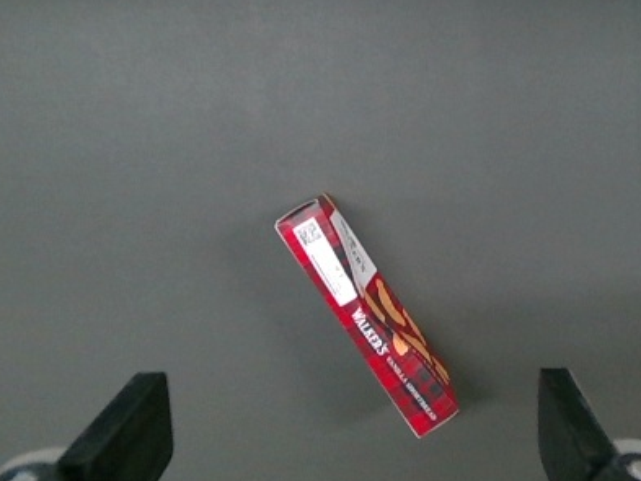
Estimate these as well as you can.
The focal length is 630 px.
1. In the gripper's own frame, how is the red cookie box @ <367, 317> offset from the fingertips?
left by 0.9 cm, down by 11.9 cm, forward by 32.5 cm
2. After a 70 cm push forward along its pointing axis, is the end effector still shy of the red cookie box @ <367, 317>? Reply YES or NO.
NO
